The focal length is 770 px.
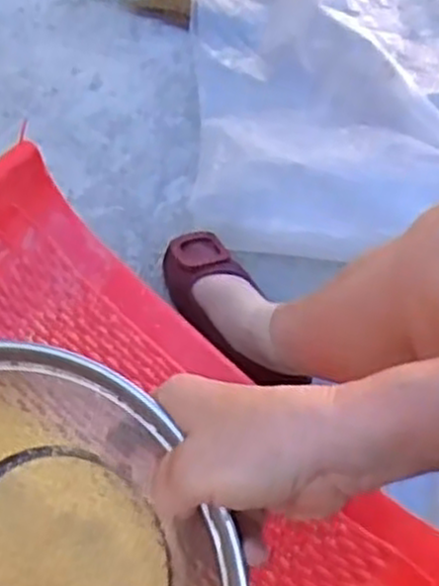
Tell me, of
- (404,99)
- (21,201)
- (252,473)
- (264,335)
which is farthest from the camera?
(404,99)

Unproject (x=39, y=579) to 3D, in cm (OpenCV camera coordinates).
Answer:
(-12.6, 20.0, 52.4)

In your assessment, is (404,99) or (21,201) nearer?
(21,201)

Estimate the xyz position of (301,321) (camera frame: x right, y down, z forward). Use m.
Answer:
(0.065, 0.023, 0.624)

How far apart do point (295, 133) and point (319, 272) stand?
0.562 ft

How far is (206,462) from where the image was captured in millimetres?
311

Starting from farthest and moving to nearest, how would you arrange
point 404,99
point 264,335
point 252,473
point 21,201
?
point 404,99 → point 264,335 → point 21,201 → point 252,473

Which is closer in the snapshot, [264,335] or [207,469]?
[207,469]

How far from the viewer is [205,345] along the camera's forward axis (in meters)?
0.647

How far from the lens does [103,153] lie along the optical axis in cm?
90.2

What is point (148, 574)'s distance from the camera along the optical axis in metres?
0.541

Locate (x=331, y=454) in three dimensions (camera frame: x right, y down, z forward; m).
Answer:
(0.044, 0.064, 0.306)

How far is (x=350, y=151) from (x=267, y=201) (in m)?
0.108

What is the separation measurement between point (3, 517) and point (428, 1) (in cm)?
89.2

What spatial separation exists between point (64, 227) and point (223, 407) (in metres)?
0.385

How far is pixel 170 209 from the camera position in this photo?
2.945 ft

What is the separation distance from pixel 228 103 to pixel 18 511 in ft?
1.975

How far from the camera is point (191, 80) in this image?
101.7cm

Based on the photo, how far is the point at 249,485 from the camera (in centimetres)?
31.0

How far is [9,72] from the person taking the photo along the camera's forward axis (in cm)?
94.1

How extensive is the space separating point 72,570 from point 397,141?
1.930ft

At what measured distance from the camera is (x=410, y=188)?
83.5 cm
